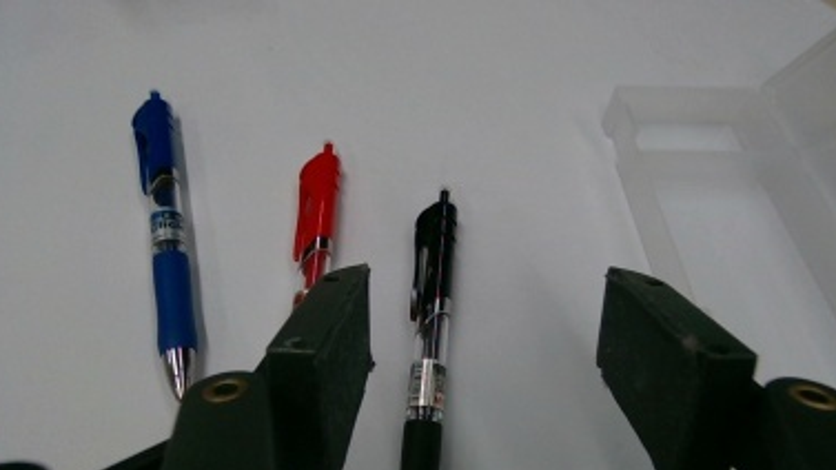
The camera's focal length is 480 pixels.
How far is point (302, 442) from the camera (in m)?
0.072
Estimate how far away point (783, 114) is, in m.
0.219
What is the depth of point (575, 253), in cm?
19.4
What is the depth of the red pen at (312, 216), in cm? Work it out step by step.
Actual size: about 1.5 cm
Endpoints: (298, 215), (336, 218)
Size in the image = sqrt((336 - 298)^2 + (218 - 215)^2) = 38 px
Depth = focal length * actual size / size in the image = 480 * 1.5 / 38 = 18.9 cm
